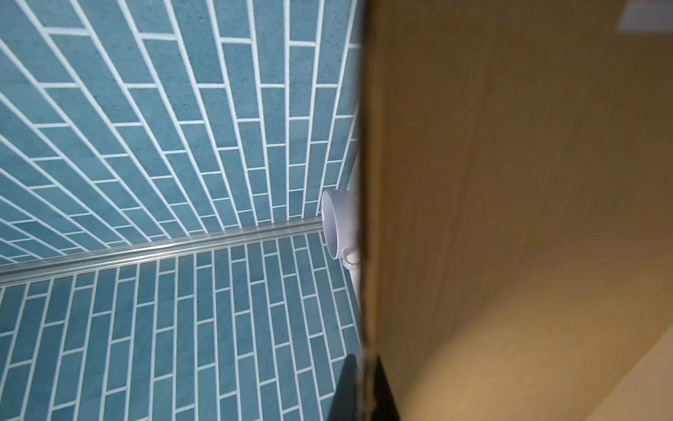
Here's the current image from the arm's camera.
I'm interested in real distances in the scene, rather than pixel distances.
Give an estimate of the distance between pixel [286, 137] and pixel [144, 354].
approximately 54.3 centimeters
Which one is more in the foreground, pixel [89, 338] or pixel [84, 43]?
pixel [84, 43]
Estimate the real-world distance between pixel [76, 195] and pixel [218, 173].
approximately 23.3 centimeters
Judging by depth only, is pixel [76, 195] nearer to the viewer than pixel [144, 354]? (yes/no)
yes
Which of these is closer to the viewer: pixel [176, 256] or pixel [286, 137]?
pixel [286, 137]
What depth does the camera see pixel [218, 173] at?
approximately 56.0 centimeters
